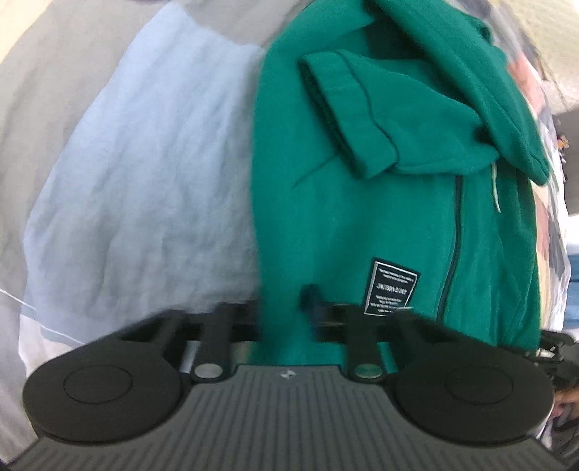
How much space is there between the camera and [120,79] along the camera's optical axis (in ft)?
0.545

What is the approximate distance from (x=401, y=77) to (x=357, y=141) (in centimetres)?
7.6

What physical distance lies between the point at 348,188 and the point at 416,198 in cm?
7.2

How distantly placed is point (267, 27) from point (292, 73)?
128mm

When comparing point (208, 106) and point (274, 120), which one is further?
point (208, 106)

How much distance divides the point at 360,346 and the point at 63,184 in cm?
20.9

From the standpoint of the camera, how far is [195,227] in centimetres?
18.5

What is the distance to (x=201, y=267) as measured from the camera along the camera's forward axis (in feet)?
0.597

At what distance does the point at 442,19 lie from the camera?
0.173m

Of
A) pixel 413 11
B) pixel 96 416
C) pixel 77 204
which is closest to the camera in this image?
pixel 96 416

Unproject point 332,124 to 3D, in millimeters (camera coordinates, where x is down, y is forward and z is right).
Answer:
(-80, 198, 35)

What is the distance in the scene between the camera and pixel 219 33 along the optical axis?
0.685 feet

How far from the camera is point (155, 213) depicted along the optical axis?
0.175 meters

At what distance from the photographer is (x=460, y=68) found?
0.198 metres

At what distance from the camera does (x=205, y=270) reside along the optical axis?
0.183 m

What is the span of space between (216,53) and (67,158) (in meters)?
0.157

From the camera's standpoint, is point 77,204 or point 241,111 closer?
point 77,204

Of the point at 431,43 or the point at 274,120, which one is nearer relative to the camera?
the point at 274,120

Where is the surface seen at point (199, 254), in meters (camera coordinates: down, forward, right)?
(0.018, 0.183, -0.062)

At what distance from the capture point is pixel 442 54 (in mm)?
194

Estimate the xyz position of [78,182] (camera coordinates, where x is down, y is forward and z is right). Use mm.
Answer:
(-33, 150, -150)

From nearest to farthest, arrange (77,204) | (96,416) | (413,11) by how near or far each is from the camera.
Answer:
(96,416)
(77,204)
(413,11)

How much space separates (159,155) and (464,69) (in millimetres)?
296
